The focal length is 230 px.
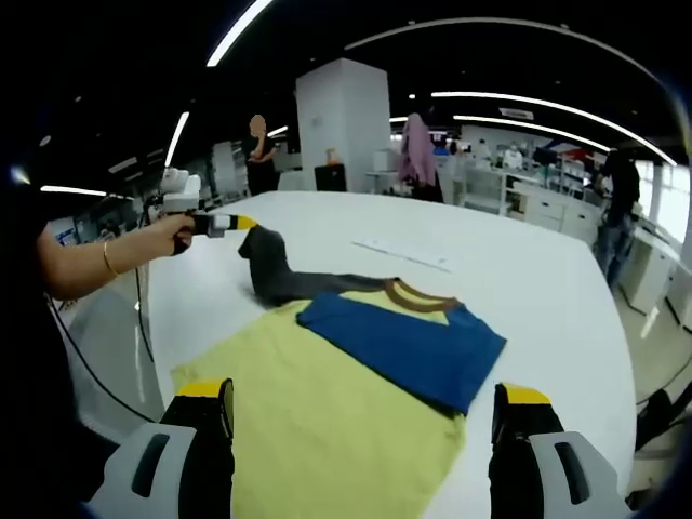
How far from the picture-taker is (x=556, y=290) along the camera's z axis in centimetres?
37.2

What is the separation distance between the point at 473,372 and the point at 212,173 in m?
5.704

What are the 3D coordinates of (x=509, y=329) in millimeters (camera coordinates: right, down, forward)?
(243, 81, 308)

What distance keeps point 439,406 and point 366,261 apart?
0.382 meters

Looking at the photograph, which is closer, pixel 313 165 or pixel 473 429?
pixel 473 429

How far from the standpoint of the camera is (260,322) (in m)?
0.366

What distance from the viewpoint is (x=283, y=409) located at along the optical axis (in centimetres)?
22.9

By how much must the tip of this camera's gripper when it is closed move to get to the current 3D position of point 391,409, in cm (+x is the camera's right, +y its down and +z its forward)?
(2.5, 9.0, 9.8)

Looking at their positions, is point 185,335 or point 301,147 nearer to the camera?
point 185,335

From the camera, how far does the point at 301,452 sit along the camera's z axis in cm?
18.2

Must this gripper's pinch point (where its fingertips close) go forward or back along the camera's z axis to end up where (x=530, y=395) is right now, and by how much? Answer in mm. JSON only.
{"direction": "back", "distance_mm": 55}

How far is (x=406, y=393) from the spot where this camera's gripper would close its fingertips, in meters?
0.145

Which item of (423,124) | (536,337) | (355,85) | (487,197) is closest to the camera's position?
(536,337)

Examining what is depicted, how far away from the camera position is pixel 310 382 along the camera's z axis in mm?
264

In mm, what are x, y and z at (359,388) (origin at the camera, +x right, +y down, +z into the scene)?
(0, 131, 253)

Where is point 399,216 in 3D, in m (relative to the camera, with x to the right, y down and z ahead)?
(0.153, -0.238, 0.845)

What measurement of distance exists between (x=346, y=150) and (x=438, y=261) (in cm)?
269.2

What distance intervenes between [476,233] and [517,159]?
569.0 centimetres

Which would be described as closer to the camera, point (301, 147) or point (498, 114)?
point (301, 147)

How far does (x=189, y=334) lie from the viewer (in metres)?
0.340

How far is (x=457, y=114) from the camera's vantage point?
4.609 m

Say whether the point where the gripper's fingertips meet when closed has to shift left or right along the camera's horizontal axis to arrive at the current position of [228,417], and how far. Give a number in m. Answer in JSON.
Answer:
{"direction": "left", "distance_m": 0.069}

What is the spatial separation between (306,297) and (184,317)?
28.7cm

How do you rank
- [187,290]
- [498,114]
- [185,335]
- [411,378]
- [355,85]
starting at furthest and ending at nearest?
1. [498,114]
2. [355,85]
3. [187,290]
4. [185,335]
5. [411,378]

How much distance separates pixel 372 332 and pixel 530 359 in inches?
9.63

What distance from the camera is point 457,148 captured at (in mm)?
3830

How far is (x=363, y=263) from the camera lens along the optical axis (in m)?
0.533
